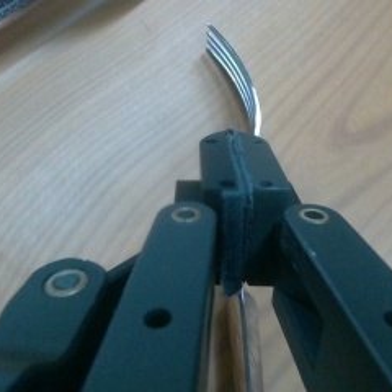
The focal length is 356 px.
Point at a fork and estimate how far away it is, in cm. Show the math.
Position in the image: (235, 69)
Endpoints: (207, 25), (261, 119)
Size in pixels = √((261 - 207)² + (119 - 25)²) = 108 px
Actual size ≈ 4.8 cm
Distance = focal length × actual size / size in pixels = 356 × 4.8 / 108 = 15.8 cm
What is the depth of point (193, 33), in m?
0.152
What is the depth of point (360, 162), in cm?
16.1
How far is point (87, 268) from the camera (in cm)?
6.6
